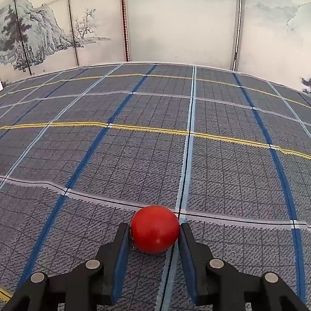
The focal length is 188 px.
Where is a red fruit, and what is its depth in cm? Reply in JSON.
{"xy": [155, 232], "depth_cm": 10.3}
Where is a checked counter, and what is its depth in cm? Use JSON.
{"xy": [216, 156], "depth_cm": 18.5}
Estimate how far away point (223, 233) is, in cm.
12.9
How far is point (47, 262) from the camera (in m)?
0.115
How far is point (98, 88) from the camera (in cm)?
32.7
